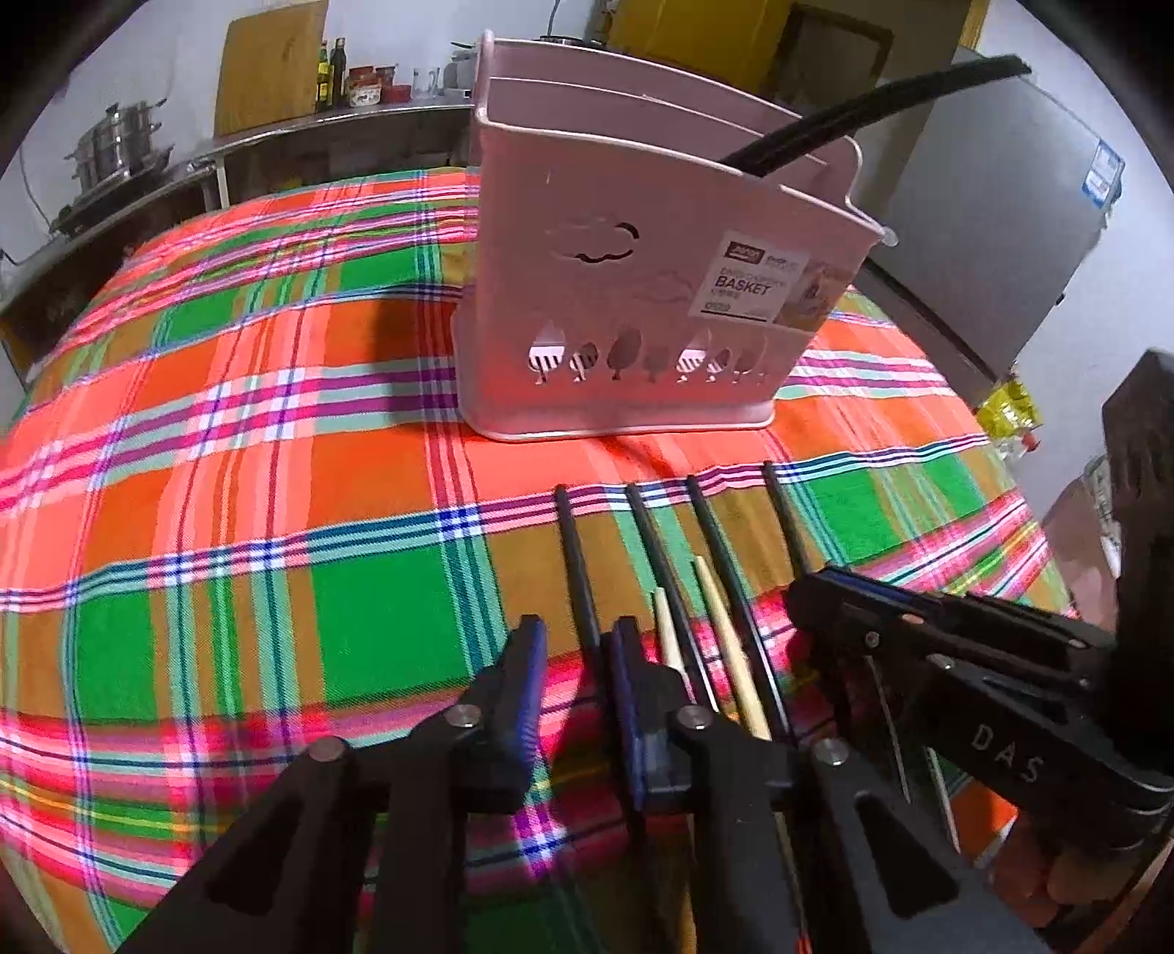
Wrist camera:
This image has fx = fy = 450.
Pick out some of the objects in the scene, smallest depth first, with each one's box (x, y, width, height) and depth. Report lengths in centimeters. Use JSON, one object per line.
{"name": "pink plastic basket", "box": [453, 34, 429, 406], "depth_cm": 12.2}
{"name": "black chopstick", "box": [685, 476, 111, 268], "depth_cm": 12.2}
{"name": "light wooden chopstick", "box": [693, 554, 116, 394], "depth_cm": 12.2}
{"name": "black chopstick", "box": [625, 484, 94, 226], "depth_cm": 12.7}
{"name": "black chopstick", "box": [554, 484, 48, 196], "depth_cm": 13.2}
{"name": "black chopstick", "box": [762, 461, 50, 117], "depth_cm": 15.7}

